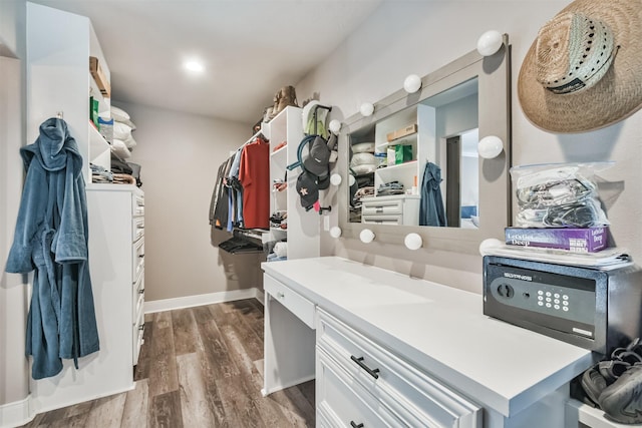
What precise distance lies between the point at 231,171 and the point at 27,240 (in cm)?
153

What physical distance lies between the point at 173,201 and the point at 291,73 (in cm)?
211

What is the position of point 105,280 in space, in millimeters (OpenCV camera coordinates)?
(-1359, 418, 1784)

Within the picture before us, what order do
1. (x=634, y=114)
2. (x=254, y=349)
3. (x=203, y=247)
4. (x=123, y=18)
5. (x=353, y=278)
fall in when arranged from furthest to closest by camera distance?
(x=203, y=247) → (x=254, y=349) → (x=123, y=18) → (x=353, y=278) → (x=634, y=114)

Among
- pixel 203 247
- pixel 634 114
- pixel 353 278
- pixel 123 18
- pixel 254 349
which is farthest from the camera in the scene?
pixel 203 247

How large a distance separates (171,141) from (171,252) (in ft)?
4.36

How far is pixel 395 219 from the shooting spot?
1546 mm

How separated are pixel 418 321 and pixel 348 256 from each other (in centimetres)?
111

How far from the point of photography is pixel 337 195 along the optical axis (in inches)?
79.6

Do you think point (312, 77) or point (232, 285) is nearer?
point (312, 77)

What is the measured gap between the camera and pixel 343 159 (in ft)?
6.38

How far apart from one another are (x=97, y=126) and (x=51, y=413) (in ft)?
5.95

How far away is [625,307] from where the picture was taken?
67 centimetres

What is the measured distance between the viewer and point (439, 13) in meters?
1.30

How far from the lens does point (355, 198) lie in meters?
1.85

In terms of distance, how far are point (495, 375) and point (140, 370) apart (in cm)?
240

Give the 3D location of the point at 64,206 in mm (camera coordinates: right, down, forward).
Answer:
(-1411, -39, 1555)

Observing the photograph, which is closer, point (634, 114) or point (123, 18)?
point (634, 114)

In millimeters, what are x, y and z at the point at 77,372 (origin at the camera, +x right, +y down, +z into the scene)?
(-1474, 960, 1711)

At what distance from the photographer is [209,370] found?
208 centimetres

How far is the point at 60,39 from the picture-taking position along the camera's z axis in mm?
1682

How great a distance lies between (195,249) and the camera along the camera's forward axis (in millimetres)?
3555

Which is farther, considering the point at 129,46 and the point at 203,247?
the point at 203,247
